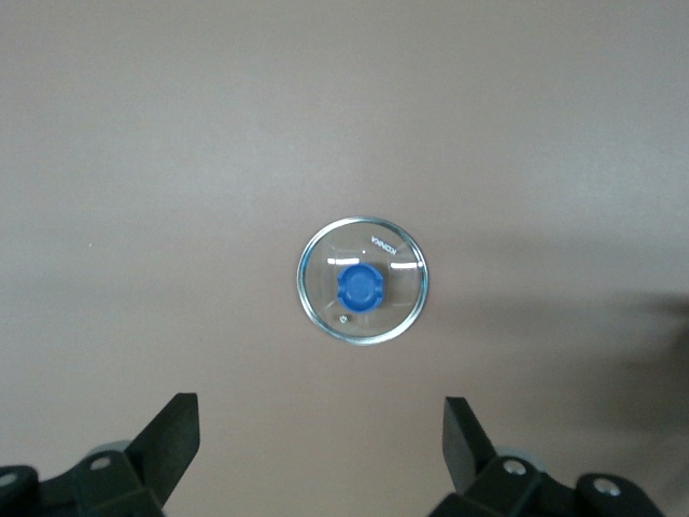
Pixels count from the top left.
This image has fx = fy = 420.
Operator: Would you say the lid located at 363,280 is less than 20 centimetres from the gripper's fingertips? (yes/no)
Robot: No
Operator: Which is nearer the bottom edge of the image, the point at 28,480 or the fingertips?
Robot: The point at 28,480
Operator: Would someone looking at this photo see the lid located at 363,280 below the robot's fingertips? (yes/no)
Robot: No
